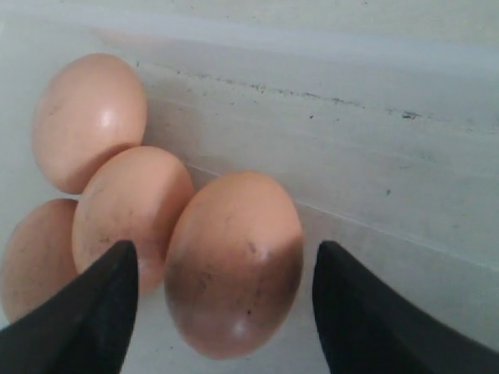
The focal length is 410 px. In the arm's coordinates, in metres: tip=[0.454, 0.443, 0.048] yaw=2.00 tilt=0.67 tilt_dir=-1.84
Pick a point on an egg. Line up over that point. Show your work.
Egg: at (235, 262)
Going straight down, the gripper lands at: (227, 269)
Error right in the picture ≈ 0.006 m
Error up in the picture ≈ 0.003 m
Picture right, in the arm's axes = (cos(yaw), sin(yaw)) = (cos(2.00), sin(2.00)) = (-0.416, 0.909)
Picture up, in the arm's axes = (-sin(yaw), cos(yaw)) = (-0.909, -0.416)
Move = error right × picture right + error up × picture up = 0.006 × (-0.416, 0.909) + 0.003 × (-0.909, -0.416) = (-0.005, 0.004) m
Target = tip + move = (0.454, 0.443) + (-0.005, 0.004) = (0.449, 0.447) m
Distance to move = √((-0.005)² + 0.004²) = 0.006 m
Lined up before the move (within 0.02 m)? 0.006 < 0.02, so yes
